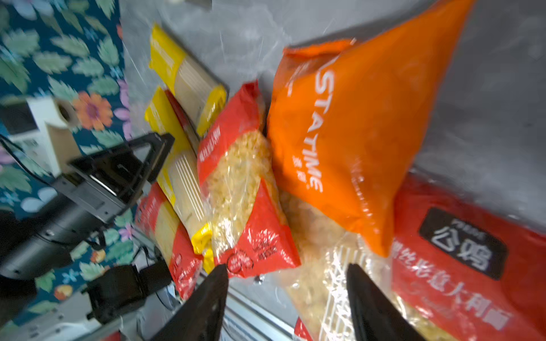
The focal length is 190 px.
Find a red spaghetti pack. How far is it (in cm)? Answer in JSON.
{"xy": [253, 243], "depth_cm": 18.8}
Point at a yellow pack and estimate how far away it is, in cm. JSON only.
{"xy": [200, 94], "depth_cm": 32.4}
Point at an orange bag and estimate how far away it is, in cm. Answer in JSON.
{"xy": [355, 91], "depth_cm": 13.5}
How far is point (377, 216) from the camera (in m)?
0.127
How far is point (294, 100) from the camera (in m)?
0.178
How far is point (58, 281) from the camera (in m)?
0.554
